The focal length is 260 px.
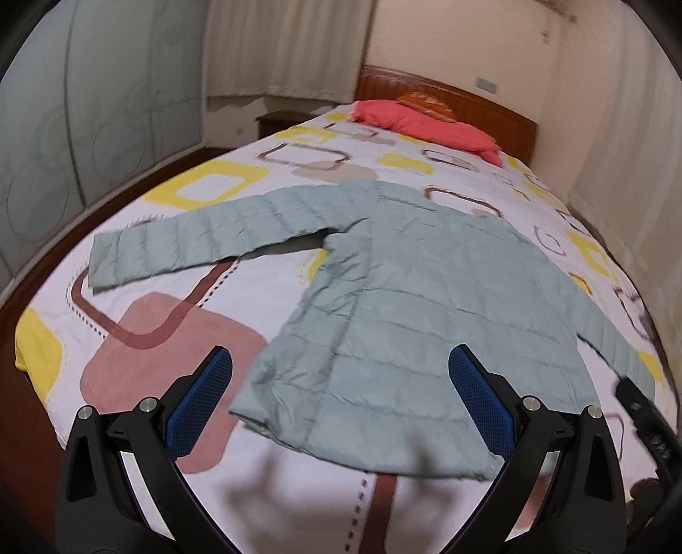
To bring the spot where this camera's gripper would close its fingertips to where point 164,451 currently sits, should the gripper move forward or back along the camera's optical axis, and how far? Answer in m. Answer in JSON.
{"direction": "back", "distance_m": 0.087}

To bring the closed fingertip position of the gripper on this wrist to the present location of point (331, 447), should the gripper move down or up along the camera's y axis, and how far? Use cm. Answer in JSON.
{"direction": "down", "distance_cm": 9.8}

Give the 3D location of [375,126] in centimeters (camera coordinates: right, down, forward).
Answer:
(18.7, -81.3, 126.0)

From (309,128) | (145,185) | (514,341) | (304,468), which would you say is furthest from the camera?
(145,185)

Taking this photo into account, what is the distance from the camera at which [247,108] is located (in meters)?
1.822

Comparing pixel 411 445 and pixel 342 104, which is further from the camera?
pixel 342 104

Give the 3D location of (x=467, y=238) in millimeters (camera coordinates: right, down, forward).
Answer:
(233, -71, 446)

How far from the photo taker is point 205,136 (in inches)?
81.06

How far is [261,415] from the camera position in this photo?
168 millimetres

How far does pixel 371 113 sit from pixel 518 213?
0.999 metres

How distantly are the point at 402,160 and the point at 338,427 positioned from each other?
827 mm

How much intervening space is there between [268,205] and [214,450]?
35.8 centimetres

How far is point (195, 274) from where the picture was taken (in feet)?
0.981

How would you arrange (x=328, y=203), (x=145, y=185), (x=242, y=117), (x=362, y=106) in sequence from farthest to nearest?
(x=242, y=117) > (x=145, y=185) > (x=362, y=106) > (x=328, y=203)

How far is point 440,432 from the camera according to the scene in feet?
0.642

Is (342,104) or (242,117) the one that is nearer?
(342,104)

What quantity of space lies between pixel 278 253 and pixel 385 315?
16.7 centimetres

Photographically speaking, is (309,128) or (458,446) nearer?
(458,446)

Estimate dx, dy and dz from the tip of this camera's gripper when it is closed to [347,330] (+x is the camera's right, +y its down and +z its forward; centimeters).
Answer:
(0.7, 2.0, 13.1)

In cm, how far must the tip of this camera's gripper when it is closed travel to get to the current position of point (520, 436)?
9.4

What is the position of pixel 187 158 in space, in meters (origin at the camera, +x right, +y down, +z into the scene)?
(-1.420, -1.088, 1.955)

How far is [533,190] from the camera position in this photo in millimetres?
991

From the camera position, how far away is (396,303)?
0.966 feet

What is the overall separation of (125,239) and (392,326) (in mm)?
402

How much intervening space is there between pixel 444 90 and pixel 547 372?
6.200 feet

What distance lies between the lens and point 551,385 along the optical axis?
0.754ft

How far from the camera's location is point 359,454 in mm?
171
